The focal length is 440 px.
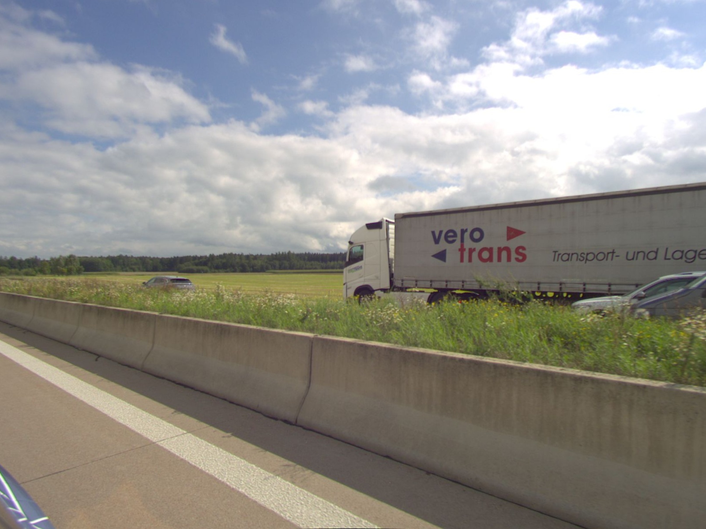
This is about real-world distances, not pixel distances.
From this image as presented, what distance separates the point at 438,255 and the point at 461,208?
1853mm

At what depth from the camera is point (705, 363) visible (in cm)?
287

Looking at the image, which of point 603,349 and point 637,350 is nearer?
point 603,349

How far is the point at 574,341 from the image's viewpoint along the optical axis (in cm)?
331

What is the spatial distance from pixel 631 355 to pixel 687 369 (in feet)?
2.46

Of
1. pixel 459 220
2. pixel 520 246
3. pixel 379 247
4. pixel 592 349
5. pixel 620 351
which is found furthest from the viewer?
pixel 379 247

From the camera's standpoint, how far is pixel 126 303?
8.13 metres

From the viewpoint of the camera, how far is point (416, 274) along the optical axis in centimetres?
1701

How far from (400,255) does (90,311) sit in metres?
11.5

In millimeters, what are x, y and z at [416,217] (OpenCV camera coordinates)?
(2528, -1828, 17372)

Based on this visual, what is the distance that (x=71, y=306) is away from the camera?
9159 millimetres

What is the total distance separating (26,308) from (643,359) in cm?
1387

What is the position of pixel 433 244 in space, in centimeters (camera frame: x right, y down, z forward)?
(302, -73, 1646)

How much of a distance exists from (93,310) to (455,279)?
11417 mm

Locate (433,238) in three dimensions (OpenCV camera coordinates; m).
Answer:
(3.03, -0.96, 16.50)

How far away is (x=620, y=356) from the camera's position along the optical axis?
297 cm

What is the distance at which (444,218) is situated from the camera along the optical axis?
643 inches

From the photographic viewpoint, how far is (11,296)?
1308 centimetres

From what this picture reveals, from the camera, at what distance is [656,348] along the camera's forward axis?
9.53 ft

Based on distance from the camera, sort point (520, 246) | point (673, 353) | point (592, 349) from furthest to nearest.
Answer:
1. point (520, 246)
2. point (592, 349)
3. point (673, 353)

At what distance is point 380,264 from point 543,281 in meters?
6.64

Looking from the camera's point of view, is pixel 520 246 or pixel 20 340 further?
pixel 520 246

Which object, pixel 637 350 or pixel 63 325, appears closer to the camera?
pixel 637 350
